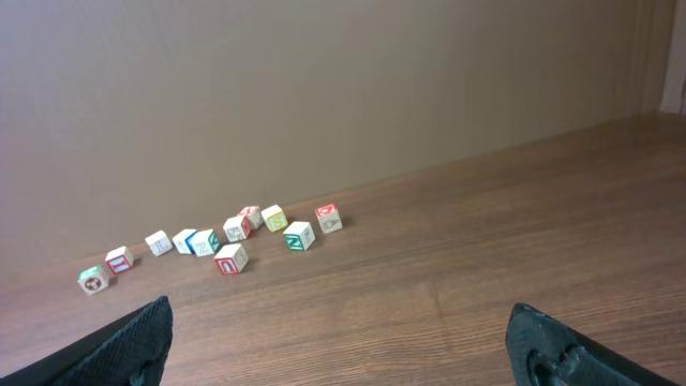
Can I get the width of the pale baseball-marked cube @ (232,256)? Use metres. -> 0.04
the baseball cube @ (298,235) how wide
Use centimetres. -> 4
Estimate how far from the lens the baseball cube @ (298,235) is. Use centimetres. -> 47
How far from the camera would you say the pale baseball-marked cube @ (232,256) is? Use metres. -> 0.47
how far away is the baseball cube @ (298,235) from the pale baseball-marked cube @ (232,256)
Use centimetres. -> 9
